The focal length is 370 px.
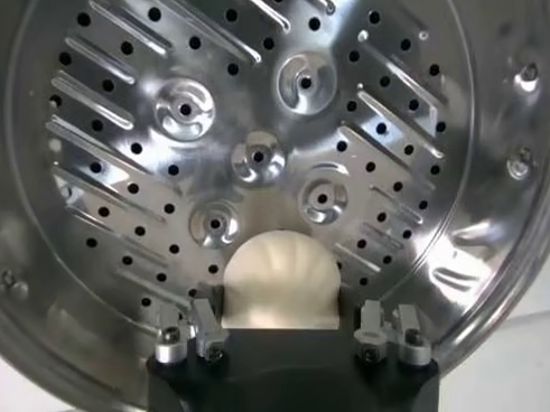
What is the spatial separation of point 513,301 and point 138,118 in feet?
0.75

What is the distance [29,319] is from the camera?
0.579 feet

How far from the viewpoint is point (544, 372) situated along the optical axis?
0.42 meters

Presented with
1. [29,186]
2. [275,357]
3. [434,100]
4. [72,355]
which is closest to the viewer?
[275,357]

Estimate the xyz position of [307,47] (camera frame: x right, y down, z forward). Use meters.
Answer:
(0.019, -0.092, 0.212)

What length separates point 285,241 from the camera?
0.24 m

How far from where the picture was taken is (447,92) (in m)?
0.23

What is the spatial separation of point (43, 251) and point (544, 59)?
0.29 metres

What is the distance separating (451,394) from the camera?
410 mm

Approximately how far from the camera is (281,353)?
14.8cm

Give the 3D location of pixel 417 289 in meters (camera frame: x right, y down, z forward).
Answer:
(0.097, 0.057, 0.254)

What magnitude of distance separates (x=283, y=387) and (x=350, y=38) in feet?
0.61

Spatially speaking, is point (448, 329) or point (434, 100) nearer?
point (448, 329)

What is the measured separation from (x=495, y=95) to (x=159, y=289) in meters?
0.24

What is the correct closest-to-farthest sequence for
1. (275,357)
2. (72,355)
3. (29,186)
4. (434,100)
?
(275,357)
(72,355)
(29,186)
(434,100)

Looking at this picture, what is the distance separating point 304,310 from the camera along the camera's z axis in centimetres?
22.8

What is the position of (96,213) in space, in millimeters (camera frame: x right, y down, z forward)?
(-112, 5, 225)

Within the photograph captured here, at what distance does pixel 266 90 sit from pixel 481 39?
0.12 meters

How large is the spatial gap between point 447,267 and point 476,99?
106mm

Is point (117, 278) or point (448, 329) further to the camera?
point (117, 278)

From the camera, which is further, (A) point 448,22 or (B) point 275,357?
(A) point 448,22

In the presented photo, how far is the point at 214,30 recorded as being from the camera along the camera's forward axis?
0.661ft

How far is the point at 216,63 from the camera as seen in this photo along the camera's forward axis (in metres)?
0.21
